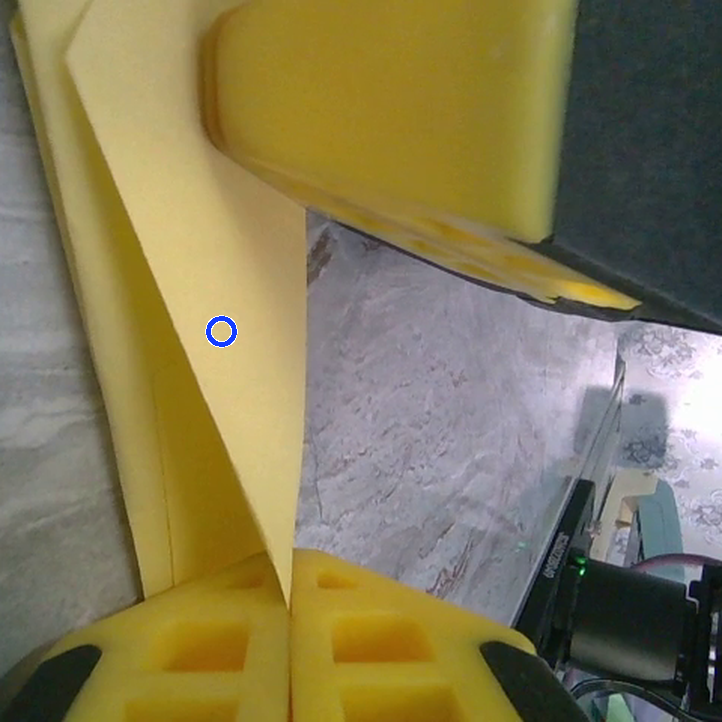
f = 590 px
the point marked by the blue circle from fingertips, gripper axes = left 0.9 cm / up 4.2 cm / forward 0.3 cm
